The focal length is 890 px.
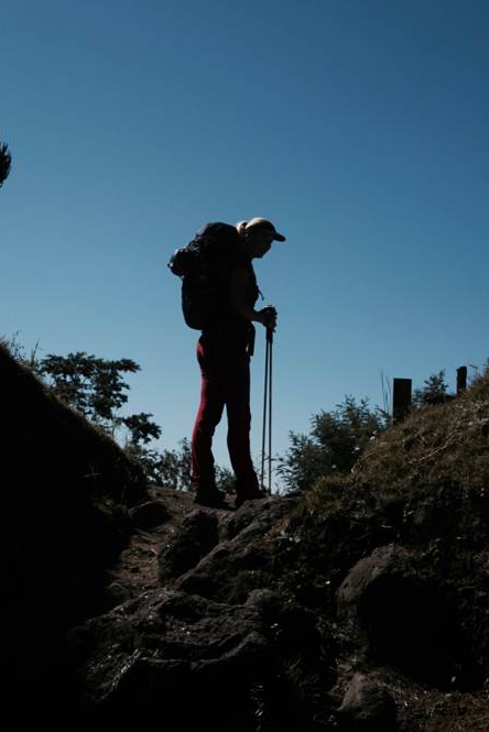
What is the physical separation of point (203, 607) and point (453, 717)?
1.59m

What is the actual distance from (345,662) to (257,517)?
1.78m

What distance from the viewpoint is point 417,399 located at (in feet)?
34.9

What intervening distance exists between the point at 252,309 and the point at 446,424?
2637 mm

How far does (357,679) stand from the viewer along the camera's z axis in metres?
5.74

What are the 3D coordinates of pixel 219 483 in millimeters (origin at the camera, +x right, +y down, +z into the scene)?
(-422, 1975, 15065)

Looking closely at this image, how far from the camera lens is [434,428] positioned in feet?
24.1

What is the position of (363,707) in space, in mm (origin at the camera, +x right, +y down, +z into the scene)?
(708, 2034, 5471)

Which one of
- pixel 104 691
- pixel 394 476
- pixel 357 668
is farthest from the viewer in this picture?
pixel 394 476

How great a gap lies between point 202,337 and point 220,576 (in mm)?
3025

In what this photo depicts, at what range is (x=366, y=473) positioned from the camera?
733cm

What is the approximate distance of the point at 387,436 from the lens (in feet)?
25.4

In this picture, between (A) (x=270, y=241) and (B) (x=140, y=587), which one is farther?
(A) (x=270, y=241)

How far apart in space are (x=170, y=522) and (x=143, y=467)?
9.37ft

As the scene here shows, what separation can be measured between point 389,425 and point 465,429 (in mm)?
1558

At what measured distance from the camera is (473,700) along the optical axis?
5.48m

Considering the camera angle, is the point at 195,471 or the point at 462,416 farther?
the point at 195,471

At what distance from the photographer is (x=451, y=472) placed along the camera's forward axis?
6.74 m

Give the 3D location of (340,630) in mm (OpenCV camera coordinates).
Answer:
(666, 1835, 6340)

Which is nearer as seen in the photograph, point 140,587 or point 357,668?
point 357,668

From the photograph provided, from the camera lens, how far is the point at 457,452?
6.91 m

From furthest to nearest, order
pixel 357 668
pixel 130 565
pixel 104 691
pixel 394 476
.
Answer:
pixel 130 565 → pixel 394 476 → pixel 357 668 → pixel 104 691

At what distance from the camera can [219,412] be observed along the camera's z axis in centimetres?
926
